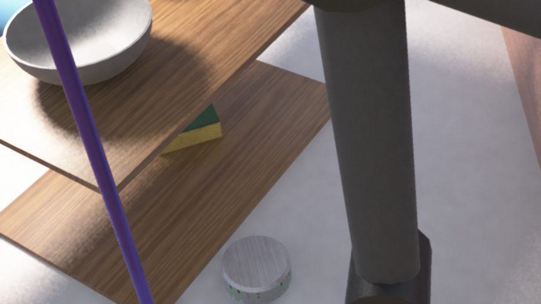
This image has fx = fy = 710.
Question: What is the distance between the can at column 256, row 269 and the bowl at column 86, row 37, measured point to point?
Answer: about 13.6 inches

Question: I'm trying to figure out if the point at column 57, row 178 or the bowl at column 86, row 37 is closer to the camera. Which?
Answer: the bowl at column 86, row 37

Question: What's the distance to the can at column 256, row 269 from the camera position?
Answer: about 33.2 inches

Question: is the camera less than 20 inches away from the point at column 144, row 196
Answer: no

